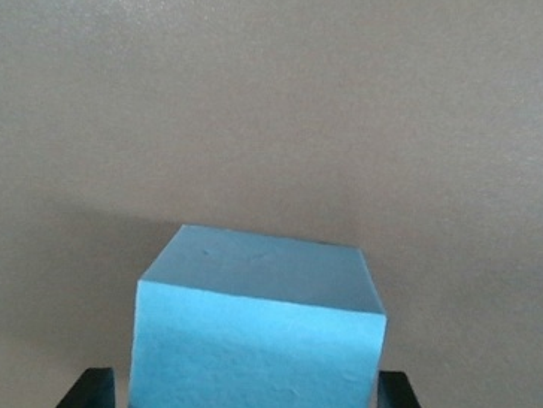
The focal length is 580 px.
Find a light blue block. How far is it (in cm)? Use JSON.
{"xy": [261, 329], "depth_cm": 13.5}
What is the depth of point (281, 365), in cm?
13.6
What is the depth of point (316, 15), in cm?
18.1
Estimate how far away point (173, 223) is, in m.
0.19
